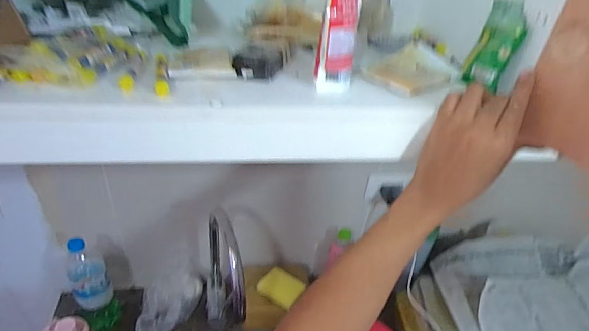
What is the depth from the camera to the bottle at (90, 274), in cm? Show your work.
Opposite edges: (75, 238), (98, 310)
Actual span parallel to the image plane ≈ 16.4 cm
Span in the image = √((98 − 75)² + (310 − 238)²) = 76 px
Focal length ≈ 380 px
Depth = focal length × actual span / span in the image = 380 × 16.4 / 76 = 82.0 cm
